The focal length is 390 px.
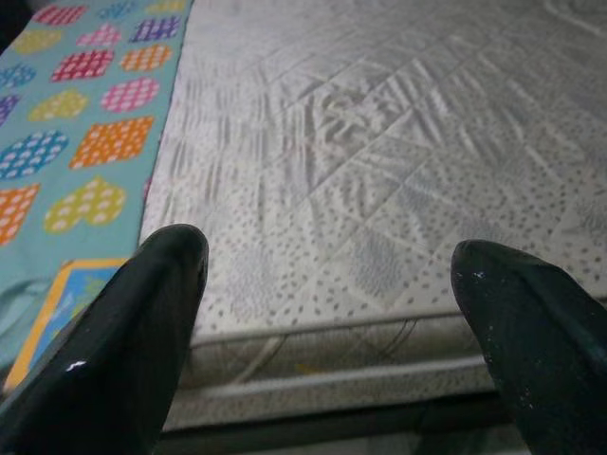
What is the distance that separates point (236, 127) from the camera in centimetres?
69.8

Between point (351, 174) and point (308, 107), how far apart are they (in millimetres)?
208

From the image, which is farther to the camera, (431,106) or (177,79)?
(177,79)

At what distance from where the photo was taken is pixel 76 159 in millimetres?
685

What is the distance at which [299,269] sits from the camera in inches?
18.92

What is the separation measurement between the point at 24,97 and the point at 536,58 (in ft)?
3.604

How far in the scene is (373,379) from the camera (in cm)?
46.5

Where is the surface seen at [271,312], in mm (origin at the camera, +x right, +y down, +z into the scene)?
(-39, 99, 447)

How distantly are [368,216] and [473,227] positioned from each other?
0.137 meters

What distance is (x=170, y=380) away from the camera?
79 mm

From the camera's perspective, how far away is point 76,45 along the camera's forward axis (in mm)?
995

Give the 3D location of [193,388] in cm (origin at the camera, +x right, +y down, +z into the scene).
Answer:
(-12.9, 18.6, 44.2)

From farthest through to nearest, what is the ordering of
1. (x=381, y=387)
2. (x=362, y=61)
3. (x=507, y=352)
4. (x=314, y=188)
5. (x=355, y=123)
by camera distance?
(x=362, y=61) > (x=355, y=123) > (x=314, y=188) > (x=381, y=387) > (x=507, y=352)

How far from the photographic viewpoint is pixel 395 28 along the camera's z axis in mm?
917

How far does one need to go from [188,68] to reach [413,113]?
523 mm

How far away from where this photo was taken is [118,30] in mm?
1041

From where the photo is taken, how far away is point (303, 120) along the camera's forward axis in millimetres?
692

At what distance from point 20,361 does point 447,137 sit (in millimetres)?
648

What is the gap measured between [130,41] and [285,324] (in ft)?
3.041

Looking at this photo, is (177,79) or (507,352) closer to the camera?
(507,352)

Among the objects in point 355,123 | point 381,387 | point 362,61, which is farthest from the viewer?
point 362,61

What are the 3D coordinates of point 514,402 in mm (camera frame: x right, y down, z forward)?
(41, 35, 76)
